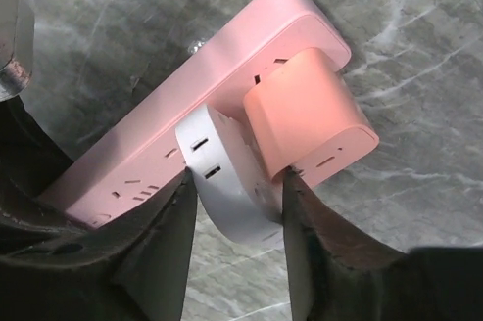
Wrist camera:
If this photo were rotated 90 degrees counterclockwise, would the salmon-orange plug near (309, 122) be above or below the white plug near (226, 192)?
above
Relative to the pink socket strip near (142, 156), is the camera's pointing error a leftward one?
no
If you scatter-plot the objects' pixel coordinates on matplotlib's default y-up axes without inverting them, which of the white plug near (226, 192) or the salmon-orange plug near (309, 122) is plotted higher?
the white plug
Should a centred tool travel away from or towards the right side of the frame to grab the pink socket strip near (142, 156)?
away from
